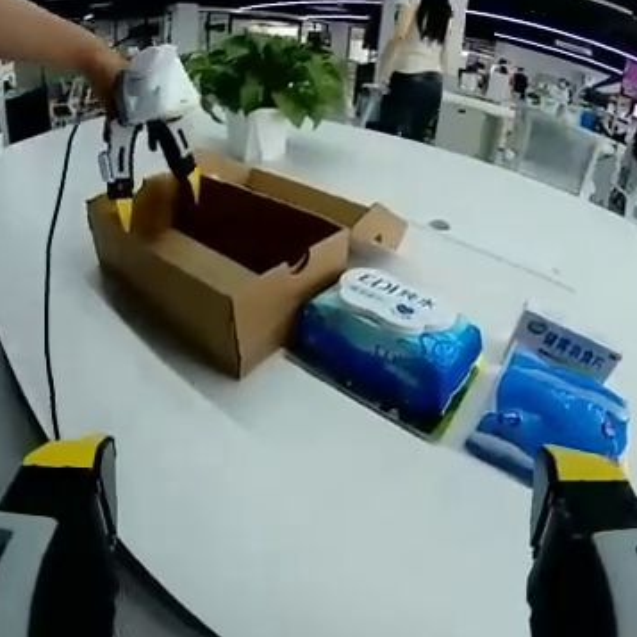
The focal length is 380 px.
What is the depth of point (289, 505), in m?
0.22
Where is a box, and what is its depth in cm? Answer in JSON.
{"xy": [227, 266], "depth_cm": 45.0}
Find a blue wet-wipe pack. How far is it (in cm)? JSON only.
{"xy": [386, 338], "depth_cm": 28.8}
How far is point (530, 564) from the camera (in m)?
0.17
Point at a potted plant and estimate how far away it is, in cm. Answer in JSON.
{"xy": [270, 82], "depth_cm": 70.2}
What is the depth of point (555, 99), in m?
4.71
